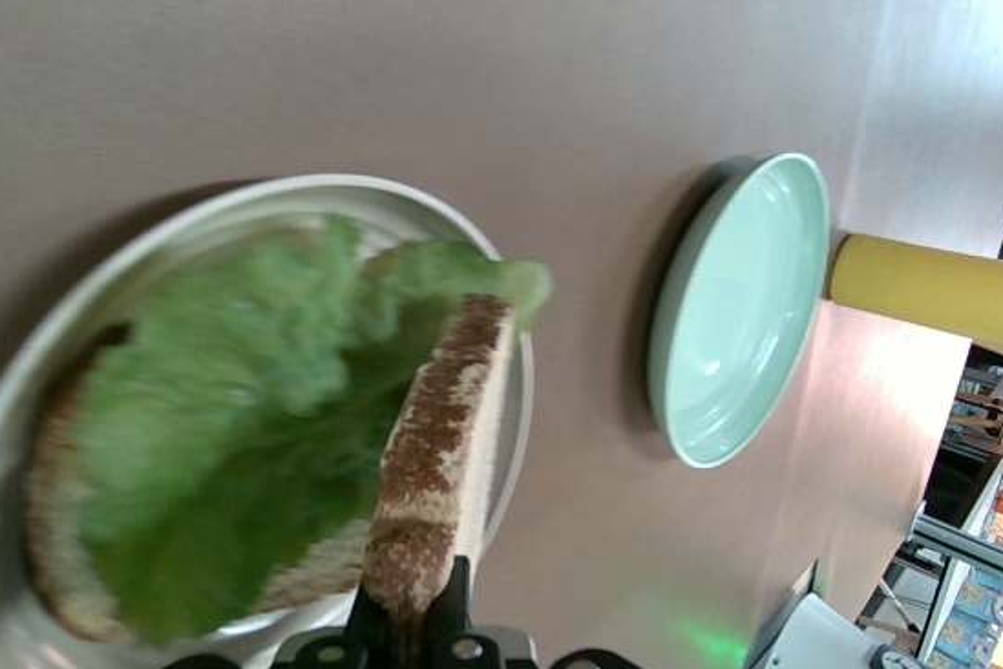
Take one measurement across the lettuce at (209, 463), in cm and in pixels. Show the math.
Actual size ~ 12.2 cm
Edge pixels: (108, 586), (385, 253)
Size in the image = sqrt((385 - 108)**2 + (586 - 253)**2) = 433 px
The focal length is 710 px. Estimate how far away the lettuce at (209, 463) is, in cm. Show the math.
Distance from the camera = focal length * actual size / size in the image = 710 * 12.2 / 433 = 20.0 cm
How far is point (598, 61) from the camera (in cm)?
30.4
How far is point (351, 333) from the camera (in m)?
0.21
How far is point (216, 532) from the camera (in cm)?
19.4
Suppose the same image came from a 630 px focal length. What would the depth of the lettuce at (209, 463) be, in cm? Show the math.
Distance from the camera = focal length * actual size / size in the image = 630 * 12.2 / 433 = 17.8 cm
